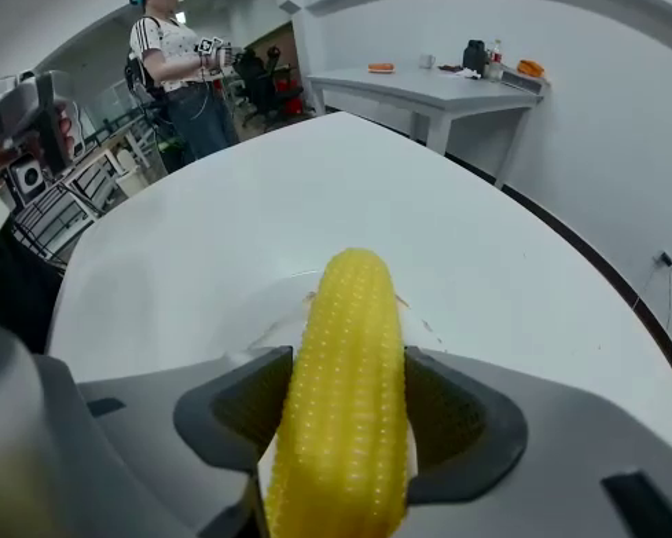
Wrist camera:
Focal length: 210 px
Is the camera closer to the point at (304, 213) than to the point at (404, 146)? Yes or no? Yes
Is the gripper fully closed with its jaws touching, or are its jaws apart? Jaws apart, around an object
What's nearer the camera in this picture, the point at (177, 346) or the point at (382, 374)? The point at (382, 374)
At what distance from the camera does the corn cob at (348, 361) appear? Give it in centimeters. Roughly 8.9 cm
Check the photo: how much farther is the point at (193, 208) than the point at (437, 292)? Give it in centimeters. Roughly 11.3 cm
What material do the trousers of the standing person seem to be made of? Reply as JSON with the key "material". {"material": "denim"}
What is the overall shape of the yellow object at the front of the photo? Long with a rounded tip
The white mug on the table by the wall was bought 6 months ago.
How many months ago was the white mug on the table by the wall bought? The white mug was bought 6 months ago.
